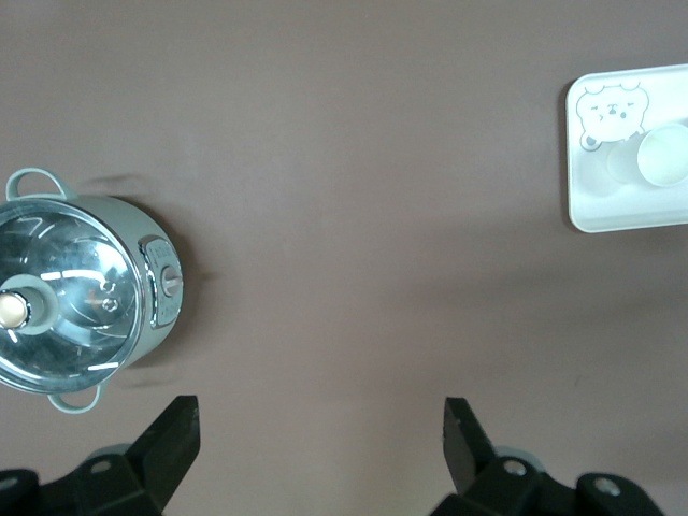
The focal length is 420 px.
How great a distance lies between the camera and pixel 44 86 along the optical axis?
595mm

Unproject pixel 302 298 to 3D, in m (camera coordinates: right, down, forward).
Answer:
(-0.068, 0.054, 0.634)

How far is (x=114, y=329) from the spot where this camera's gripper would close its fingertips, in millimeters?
478

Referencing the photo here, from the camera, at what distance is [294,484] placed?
676mm

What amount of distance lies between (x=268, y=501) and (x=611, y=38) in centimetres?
87.2

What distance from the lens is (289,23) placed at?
0.58 metres

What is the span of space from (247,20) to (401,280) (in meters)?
0.43

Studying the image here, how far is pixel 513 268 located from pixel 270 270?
365 mm

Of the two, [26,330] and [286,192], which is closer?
[26,330]

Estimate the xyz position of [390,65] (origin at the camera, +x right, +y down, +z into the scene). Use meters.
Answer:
(0.061, -0.280, 0.587)

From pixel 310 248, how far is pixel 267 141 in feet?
0.55

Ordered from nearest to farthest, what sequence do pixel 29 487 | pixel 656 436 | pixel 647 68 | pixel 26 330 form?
pixel 29 487 < pixel 26 330 < pixel 647 68 < pixel 656 436

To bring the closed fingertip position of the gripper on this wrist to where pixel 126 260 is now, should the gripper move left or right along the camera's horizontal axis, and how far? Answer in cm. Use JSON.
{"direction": "left", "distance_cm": 25.4}

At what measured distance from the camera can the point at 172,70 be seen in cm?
59.0

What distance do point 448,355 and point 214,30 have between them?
0.59 meters

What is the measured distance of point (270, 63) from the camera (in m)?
0.59

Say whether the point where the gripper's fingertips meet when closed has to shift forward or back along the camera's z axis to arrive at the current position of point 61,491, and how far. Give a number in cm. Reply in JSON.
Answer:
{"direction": "back", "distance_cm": 6.2}

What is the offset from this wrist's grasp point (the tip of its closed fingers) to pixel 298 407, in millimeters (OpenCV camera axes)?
(-67, 168, 494)

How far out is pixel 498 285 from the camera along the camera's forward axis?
62.8 cm

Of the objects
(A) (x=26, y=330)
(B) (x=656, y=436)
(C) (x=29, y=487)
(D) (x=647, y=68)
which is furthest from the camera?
(B) (x=656, y=436)

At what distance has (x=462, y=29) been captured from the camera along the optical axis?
0.58m

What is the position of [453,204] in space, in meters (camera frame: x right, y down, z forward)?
(0.155, -0.085, 0.613)

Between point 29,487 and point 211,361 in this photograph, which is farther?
point 211,361

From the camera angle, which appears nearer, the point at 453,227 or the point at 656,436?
the point at 453,227

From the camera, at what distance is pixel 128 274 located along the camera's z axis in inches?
20.45

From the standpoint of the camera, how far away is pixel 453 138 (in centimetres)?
60.0

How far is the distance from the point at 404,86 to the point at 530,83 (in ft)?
0.59
